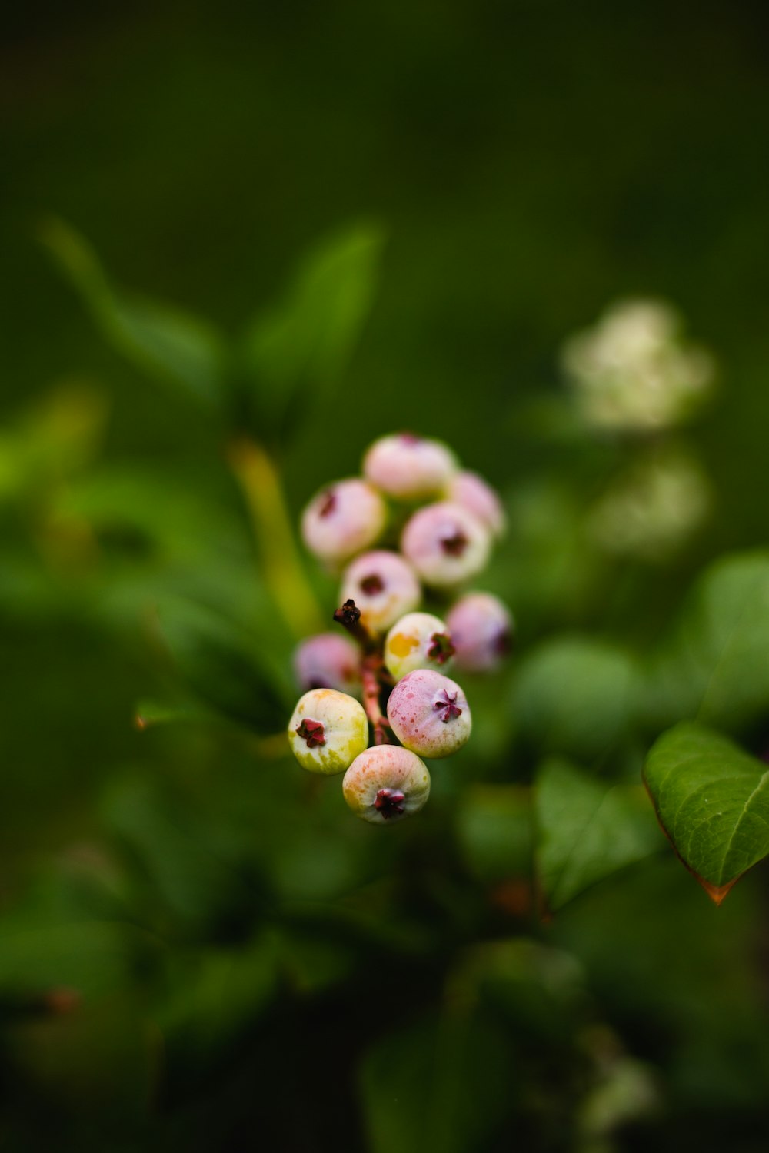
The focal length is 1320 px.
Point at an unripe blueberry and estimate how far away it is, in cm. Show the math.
Pixel: (408, 466)
Edges: (364, 461), (454, 470)
Span in the image = √((454 − 364)² + (470 − 461)²) = 90 px
Actual span ≈ 1.2 cm
Depth = focal length × actual span ÷ span in the image = 1320 × 1.2 ÷ 90 = 17.6 cm
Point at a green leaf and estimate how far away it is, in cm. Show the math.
Pixel: (314, 324)
Edges: (261, 417), (371, 225)
Span in the image = √((371 − 261)² + (417 − 225)²) = 221 px
Actual span ≈ 3.3 cm
Depth = focal length × actual span ÷ span in the image = 1320 × 3.3 ÷ 221 = 19.7 cm
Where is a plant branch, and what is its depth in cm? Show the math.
Pixel: (276, 536)
Edges: (241, 437), (306, 636)
Span in the image = √((306 − 241)² + (636 − 437)²) = 209 px
Actual span ≈ 3.4 cm
Depth = focal length × actual span ÷ span in the image = 1320 × 3.4 ÷ 209 = 21.5 cm
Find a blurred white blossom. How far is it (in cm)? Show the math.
Pixel: (637, 368)
Edges: (561, 362), (714, 375)
Span in the image = √((714 − 561)² + (375 − 362)²) = 154 px
Actual span ≈ 3.1 cm
Depth = focal length × actual span ÷ span in the image = 1320 × 3.1 ÷ 154 = 26.6 cm
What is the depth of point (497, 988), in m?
0.187
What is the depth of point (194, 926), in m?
0.182
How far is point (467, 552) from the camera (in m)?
0.162
